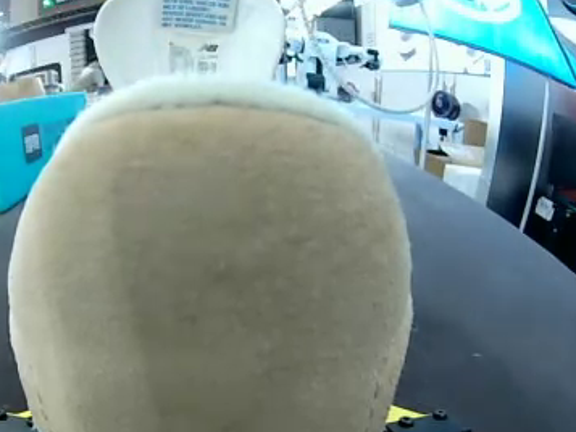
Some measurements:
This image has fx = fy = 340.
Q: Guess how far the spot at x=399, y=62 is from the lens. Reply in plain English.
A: In camera coordinates, the spot at x=399, y=62 has a depth of 408.3 centimeters.
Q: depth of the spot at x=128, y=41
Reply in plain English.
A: The distance between the lens and the spot at x=128, y=41 is 12.1 centimeters.
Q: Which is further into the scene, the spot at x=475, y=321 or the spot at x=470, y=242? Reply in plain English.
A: Of the spot at x=475, y=321 and the spot at x=470, y=242, the one sitting further away is the spot at x=470, y=242.
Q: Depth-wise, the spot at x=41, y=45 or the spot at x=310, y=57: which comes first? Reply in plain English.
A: The nearer to the camera, of the spot at x=41, y=45 and the spot at x=310, y=57, is the spot at x=310, y=57.
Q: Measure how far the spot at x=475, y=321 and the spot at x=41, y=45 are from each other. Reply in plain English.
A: Going straight from the spot at x=475, y=321 to the spot at x=41, y=45 covers 617.8 centimeters.
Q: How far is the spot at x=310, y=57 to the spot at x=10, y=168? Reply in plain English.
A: The Euclidean distance from the spot at x=310, y=57 to the spot at x=10, y=168 measures 290.3 centimeters.
